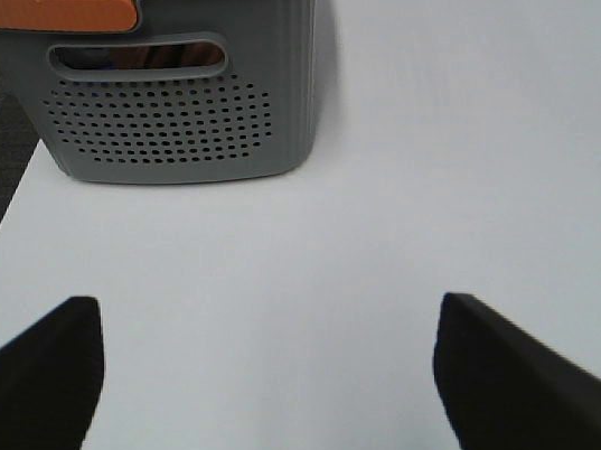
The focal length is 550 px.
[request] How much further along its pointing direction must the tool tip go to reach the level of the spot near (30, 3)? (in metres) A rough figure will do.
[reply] Approx. 0.24 metres.
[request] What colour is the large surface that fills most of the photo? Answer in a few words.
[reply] White
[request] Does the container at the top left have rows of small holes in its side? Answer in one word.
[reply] Yes
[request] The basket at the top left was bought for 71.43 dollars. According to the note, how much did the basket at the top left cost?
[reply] The basket cost 71.43 dollars.
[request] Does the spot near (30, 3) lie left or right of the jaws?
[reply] Easy: left.
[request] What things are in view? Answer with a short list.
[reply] A perforated basket, an orange object, a pale tabletop, two dark gripper fingers
